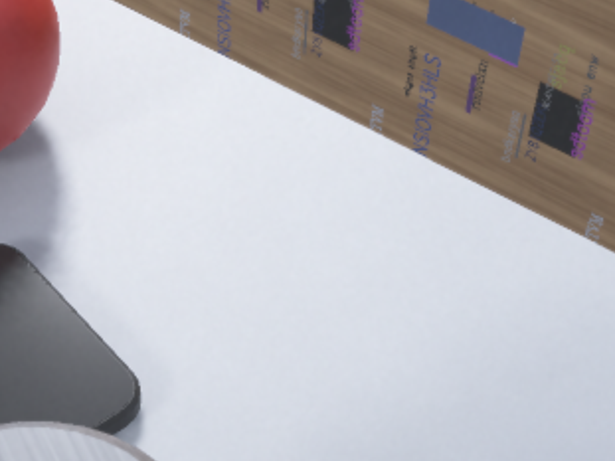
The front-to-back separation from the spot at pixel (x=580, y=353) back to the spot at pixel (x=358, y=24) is 0.56 meters.
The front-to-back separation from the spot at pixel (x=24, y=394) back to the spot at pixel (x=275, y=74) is 0.67 meters.
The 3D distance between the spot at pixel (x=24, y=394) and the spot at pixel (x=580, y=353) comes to 0.16 meters.
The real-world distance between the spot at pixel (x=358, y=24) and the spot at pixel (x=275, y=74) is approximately 0.10 meters.
